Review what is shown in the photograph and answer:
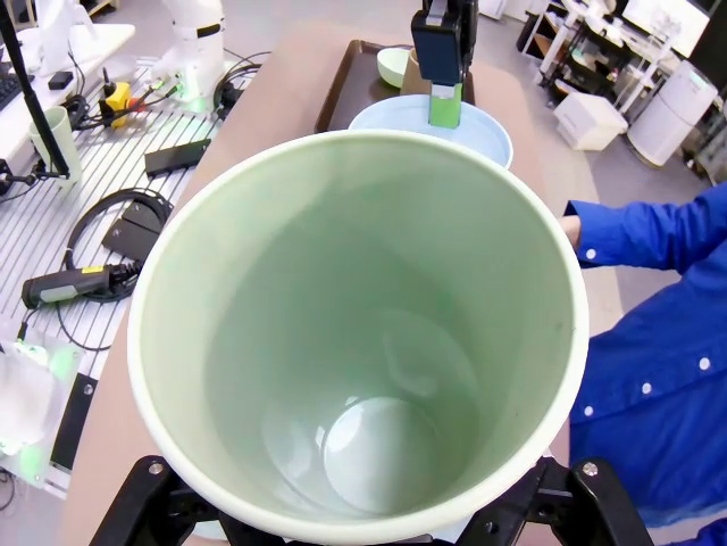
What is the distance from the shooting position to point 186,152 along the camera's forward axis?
0.76 meters

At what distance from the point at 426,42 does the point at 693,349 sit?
48.3 centimetres

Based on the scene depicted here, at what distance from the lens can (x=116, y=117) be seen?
29.34 inches

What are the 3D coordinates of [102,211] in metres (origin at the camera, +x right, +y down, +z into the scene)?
(-0.512, -0.137, 0.672)

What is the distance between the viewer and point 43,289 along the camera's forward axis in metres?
0.53

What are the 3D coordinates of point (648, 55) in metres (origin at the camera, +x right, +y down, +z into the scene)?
(2.052, -1.667, 2.195)

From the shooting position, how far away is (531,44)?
9.724 ft

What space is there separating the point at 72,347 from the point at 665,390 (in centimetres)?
86.7

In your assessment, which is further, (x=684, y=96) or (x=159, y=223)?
(x=684, y=96)

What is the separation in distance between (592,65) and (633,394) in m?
2.81

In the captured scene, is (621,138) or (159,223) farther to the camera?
(621,138)

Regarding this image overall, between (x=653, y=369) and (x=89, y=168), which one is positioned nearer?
(x=653, y=369)

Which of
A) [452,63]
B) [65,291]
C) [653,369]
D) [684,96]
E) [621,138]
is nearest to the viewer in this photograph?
[452,63]

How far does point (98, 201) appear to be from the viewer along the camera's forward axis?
0.67 metres

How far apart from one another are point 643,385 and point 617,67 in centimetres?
283.9

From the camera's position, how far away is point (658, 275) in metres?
2.03

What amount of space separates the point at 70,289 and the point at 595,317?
199.0 cm

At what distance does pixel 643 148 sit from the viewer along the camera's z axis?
257.6 cm

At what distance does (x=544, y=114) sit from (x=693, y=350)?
265.4cm

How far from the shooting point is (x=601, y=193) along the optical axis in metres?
2.27

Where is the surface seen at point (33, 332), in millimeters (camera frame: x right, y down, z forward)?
(-553, 83, 517)

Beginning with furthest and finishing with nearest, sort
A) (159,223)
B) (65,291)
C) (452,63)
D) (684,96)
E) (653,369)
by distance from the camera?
(684,96), (159,223), (65,291), (653,369), (452,63)

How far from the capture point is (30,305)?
519 millimetres
